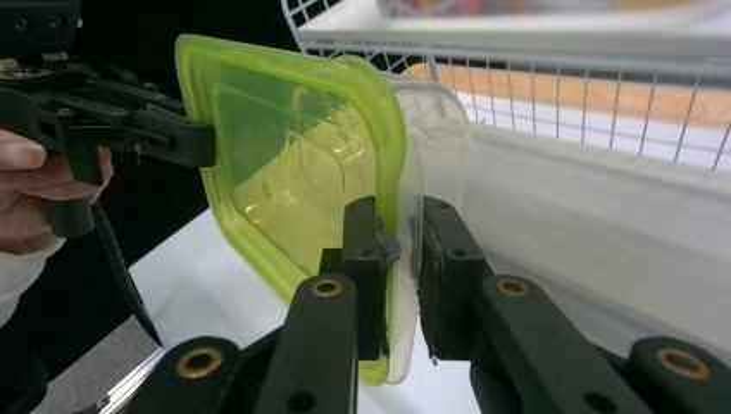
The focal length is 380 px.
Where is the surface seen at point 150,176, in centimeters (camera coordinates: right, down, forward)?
(-60.9, -8.5, 106.1)

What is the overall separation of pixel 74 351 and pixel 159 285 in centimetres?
107.5

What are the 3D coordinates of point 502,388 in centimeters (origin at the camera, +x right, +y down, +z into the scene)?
(2.3, 3.1, 6.3)

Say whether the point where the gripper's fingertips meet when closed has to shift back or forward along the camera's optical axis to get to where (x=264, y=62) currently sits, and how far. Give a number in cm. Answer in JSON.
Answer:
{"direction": "forward", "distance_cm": 2.1}

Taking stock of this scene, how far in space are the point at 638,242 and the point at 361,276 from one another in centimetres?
29.7

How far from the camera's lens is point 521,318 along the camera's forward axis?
0.197 ft

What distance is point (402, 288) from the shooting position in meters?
0.10

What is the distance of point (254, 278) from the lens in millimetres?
420

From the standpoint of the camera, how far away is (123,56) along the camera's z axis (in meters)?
0.89

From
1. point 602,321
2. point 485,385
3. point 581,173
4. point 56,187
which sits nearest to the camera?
point 485,385

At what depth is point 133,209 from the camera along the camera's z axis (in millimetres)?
1065

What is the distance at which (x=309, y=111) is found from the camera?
16.1 centimetres

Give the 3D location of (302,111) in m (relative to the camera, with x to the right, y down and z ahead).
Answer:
(-0.027, -0.042, 0.163)

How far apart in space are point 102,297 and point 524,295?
142.4 centimetres

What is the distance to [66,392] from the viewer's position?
4.140 feet

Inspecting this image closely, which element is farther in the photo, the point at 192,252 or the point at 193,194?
the point at 193,194

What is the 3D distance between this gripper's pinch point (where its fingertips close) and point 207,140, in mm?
136

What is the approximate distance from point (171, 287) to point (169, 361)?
0.46 metres

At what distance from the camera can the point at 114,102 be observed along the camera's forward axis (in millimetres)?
219

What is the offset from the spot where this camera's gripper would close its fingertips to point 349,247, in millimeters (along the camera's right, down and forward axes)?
(-12, 2, -32)

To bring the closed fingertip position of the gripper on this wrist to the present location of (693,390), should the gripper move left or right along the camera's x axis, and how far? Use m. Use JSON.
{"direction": "right", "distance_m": 0.033}

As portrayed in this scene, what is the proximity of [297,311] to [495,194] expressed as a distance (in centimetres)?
34.0

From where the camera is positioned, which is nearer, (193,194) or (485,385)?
(485,385)

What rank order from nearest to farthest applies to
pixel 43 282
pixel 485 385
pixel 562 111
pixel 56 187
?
pixel 485 385, pixel 56 187, pixel 562 111, pixel 43 282

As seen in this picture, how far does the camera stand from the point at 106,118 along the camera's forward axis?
18.8 cm

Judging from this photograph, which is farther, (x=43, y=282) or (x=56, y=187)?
(x=43, y=282)

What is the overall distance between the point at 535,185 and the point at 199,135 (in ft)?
0.99
